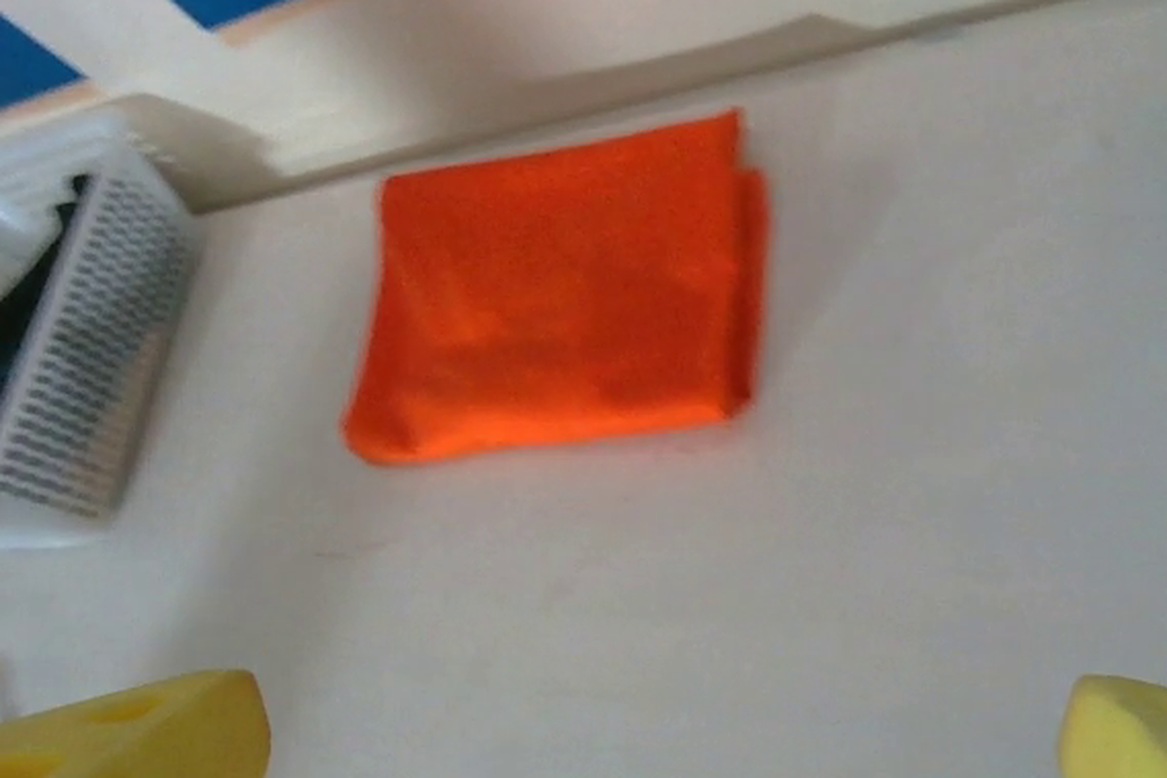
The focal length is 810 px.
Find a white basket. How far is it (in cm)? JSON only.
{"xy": [74, 399], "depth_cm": 54.4}
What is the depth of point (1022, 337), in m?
0.368
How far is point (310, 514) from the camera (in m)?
0.508
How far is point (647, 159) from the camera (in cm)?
46.1
